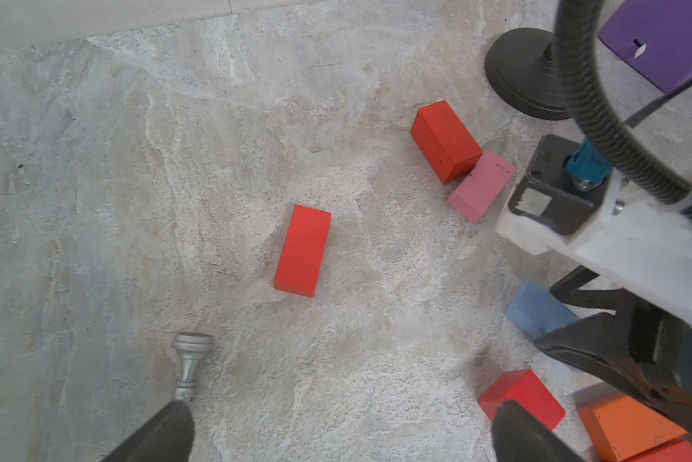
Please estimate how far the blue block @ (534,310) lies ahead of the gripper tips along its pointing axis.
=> 11.6cm.
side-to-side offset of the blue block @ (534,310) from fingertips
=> Right: 13.0cm.
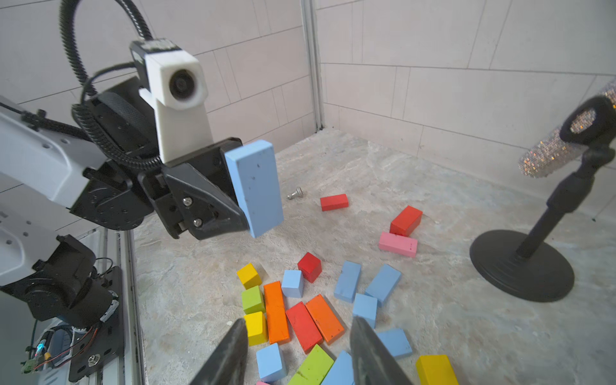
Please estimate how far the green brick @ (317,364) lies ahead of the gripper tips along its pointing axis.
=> 9.9cm.
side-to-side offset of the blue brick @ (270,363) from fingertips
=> Left: 3.8cm.
